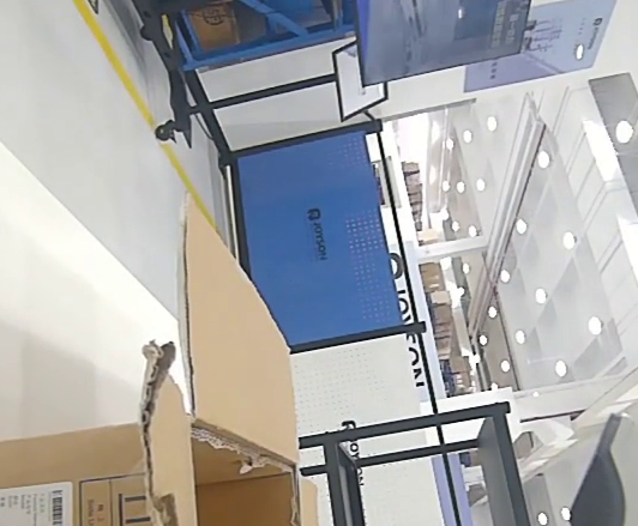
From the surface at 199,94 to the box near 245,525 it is 3.35 metres.
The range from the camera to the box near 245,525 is 0.54 metres.
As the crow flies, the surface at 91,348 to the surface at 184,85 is 2.99 metres.
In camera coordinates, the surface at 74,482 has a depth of 0.27 metres.
